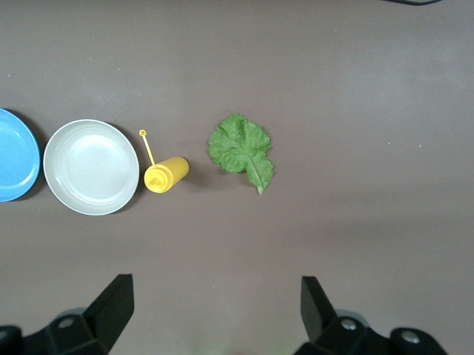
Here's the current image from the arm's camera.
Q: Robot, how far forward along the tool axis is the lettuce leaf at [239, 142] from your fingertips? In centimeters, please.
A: 42.2
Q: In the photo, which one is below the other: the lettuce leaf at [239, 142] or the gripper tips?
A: the gripper tips
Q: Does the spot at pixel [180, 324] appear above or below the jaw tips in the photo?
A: below
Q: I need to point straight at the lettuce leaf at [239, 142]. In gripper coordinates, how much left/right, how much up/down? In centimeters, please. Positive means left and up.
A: -1.6, 8.4
